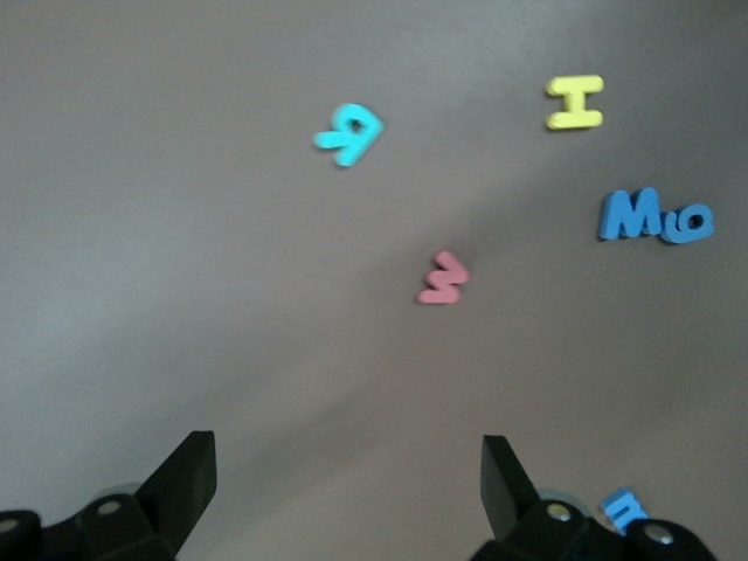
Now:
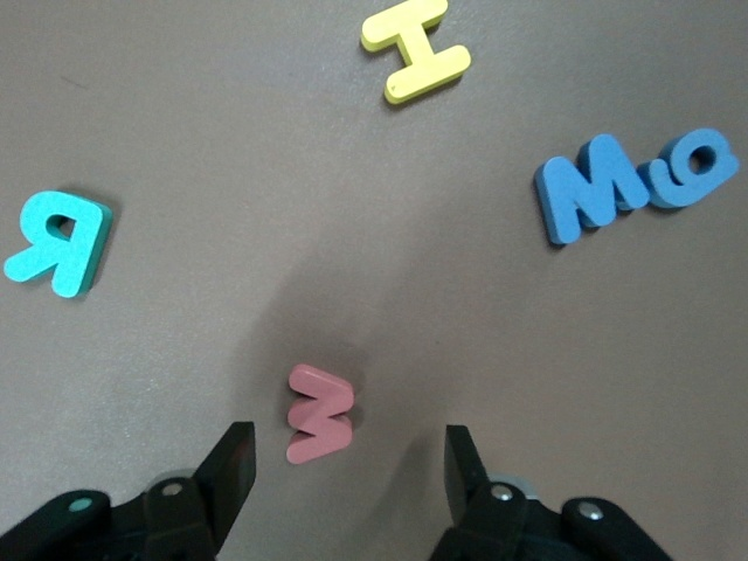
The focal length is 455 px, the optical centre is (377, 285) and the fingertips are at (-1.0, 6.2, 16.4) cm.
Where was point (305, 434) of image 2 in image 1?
[432, 288]
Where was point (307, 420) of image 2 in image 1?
[437, 281]
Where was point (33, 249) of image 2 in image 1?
[333, 133]
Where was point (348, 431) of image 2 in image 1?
[457, 295]
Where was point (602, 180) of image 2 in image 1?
[640, 212]
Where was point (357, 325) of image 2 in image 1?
[482, 241]
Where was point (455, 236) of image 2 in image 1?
[550, 212]
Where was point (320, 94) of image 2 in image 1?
[512, 107]
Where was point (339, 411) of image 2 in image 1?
[456, 282]
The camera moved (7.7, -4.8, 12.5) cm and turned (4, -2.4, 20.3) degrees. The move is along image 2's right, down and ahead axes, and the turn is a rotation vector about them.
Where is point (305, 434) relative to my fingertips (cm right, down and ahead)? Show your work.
Same point in image 1: (432, 288)
Lens distortion: small
With the camera's turn undone = (432, 288) rotated by (-4, 2.4, -20.3) degrees = (454, 296)
Shift in x = 454 − 305 = 149 px
Pixels from centre = 454 − 377 = 77 px
Depth = (focal length × move right − pixels from centre × move ahead) / shift = (455 × 7.7 − 77 × 12.5) / 149 = (3503.5 − 962.5) / 149 = 2541 / 149 = 17.1 cm
Right of the camera = (x − centre x) × depth / focal length = (305 − 377) × 17.1 / 455 = -2.7 cm
Down from the camera = (y − centre y) × depth / focal length = (434 − 285) × 17.1 / 455 = 5.6 cm
Offset = (right, down, depth) − fingertips = (-2.7, 5.6, 17.1) − (-1.0, 6.2, 16.4) = (-1.7, -0.6, 0.7) cm
Between the fingers? maybe
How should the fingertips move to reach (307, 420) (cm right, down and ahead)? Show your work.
Same point in image 1: (437, 281)
Lens distortion: small
With the camera's turn undone = (437, 281) rotated by (-4, 2.4, -20.3) degrees = (457, 288)
Shift in x = 457 − 307 = 150 px
Pixels from centre = 457 − 377 = 80 px
Depth = (focal length × move right − pixels from centre × move ahead) / shift = (455 × 7.7 − 80 × 12.5) / 150 = (3503.5 − 1000) / 150 = 2503.5 / 150 = 16.7 cm
Right of the camera = (x − centre x) × depth / focal length = (307 − 377) × 16.7 / 455 = -2.6 cm
Down from the camera = (y − centre y) × depth / focal length = (420 − 285) × 16.7 / 455 = 5.0 cm
Offset = (right, down, depth) − fingertips = (-2.6, 5.0, 16.7) − (-1.0, 6.2, 16.4) = (-1.6, -1.2, 0.3) cm
Between the fingers? maybe
